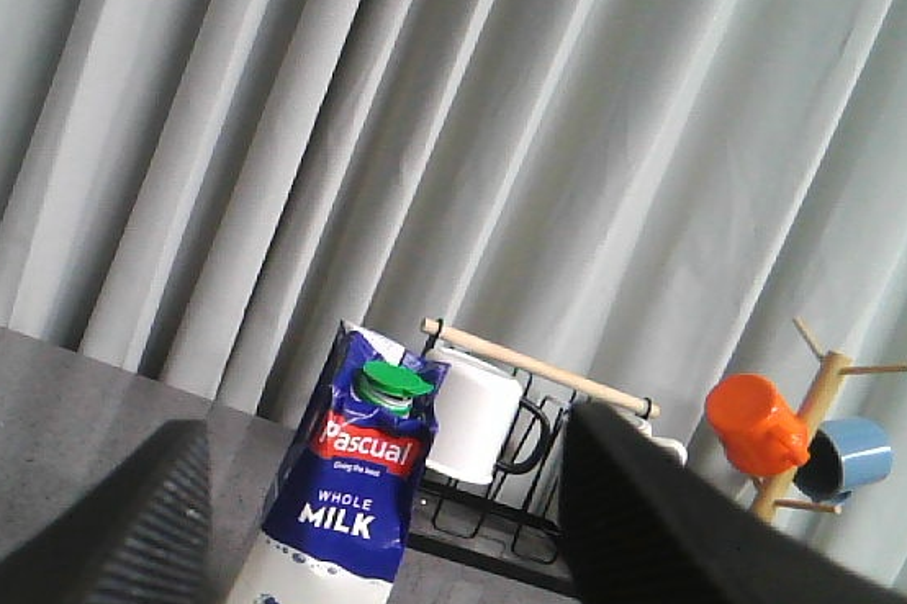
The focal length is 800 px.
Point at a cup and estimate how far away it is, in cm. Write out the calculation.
Position in the image: (852, 454)
Opposite edges: (794, 482), (885, 433)
Span in the image = √((885 - 794)² + (482 - 433)²) = 103 px
Actual span ≈ 10.2 cm
Distance from the camera = focal length × actual span / span in the image = 800 × 10.2 / 103 = 79.2 cm
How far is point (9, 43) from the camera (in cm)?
75.3
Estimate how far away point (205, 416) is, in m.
0.768
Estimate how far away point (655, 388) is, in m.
0.862
